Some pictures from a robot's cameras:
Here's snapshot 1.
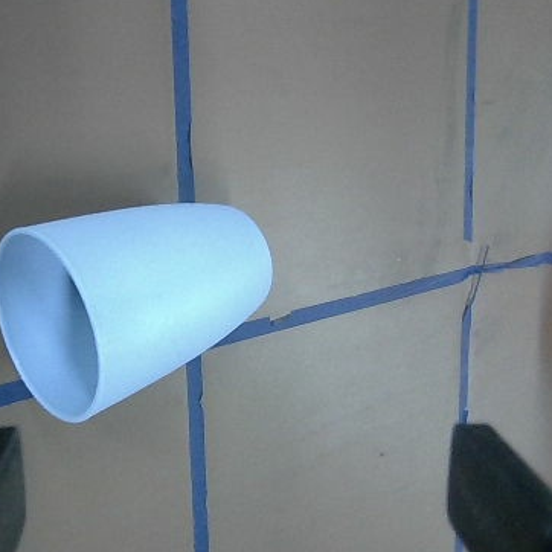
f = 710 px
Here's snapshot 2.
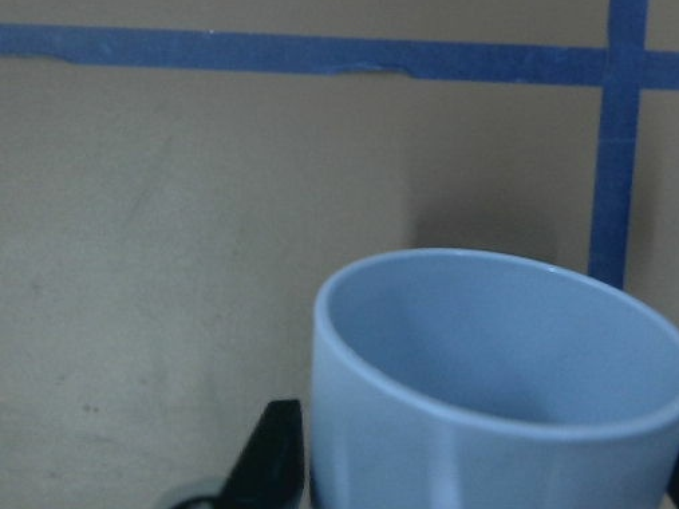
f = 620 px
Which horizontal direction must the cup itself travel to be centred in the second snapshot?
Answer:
left
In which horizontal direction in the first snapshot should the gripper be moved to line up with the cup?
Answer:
left
